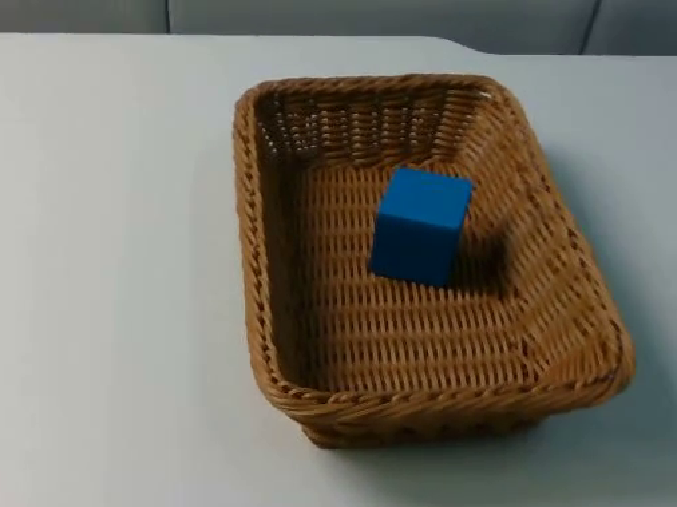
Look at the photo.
1. open gripper how much for the blue cube at (419, 225)?
(1) 1.5 cm (2) 2.8 cm (3) 0.8 cm (4) 5.2 cm
(4) 5.2 cm
2. How wide does the basket at (260, 308) measure?
(1) 20.0 cm (2) 29.2 cm
(1) 20.0 cm
3. At what distance from the camera does the blue cube at (419, 225) appear?
(1) 89.9 cm (2) 15.5 cm (3) 50.0 cm (4) 27.8 cm
(3) 50.0 cm
